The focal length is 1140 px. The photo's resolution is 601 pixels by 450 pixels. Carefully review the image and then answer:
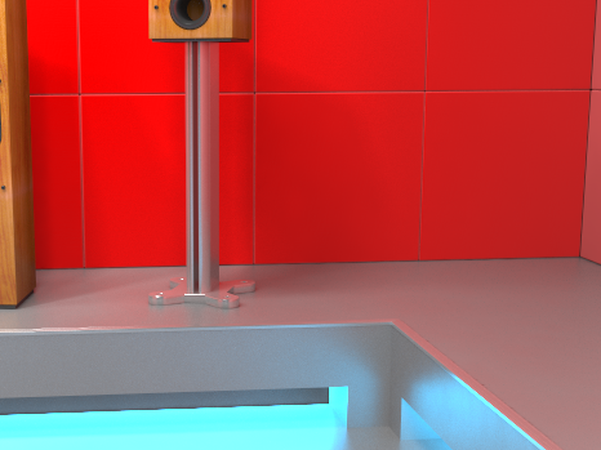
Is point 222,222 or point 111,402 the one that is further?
point 222,222

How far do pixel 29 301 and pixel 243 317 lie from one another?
57 cm

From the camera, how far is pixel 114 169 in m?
3.27

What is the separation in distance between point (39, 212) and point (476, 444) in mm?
1625

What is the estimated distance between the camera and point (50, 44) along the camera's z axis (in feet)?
10.4

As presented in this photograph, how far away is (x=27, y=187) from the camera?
9.37ft

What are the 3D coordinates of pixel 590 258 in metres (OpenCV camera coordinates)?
(0.86, 0.10, 3.50)

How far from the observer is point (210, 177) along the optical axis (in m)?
2.83

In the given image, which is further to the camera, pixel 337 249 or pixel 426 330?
pixel 337 249

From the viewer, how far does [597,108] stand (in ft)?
11.3

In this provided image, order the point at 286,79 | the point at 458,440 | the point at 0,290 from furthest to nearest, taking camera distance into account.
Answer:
the point at 286,79 > the point at 0,290 > the point at 458,440

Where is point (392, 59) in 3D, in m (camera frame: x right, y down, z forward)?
(0.26, -0.47, 3.38)

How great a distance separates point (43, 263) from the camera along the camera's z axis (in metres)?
3.26

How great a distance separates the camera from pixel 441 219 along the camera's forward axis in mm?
3473

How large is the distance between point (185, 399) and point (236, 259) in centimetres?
67

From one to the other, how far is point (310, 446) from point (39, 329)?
26.0 inches

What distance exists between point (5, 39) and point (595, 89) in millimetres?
1754

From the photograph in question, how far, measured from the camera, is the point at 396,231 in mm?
3451

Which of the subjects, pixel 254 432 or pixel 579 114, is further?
pixel 579 114

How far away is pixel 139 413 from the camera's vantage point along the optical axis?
274 cm

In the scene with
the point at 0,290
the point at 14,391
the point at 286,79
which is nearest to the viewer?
the point at 14,391

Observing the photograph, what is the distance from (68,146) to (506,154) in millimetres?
1287

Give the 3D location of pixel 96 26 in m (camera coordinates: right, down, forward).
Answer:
(-0.57, -0.56, 3.20)
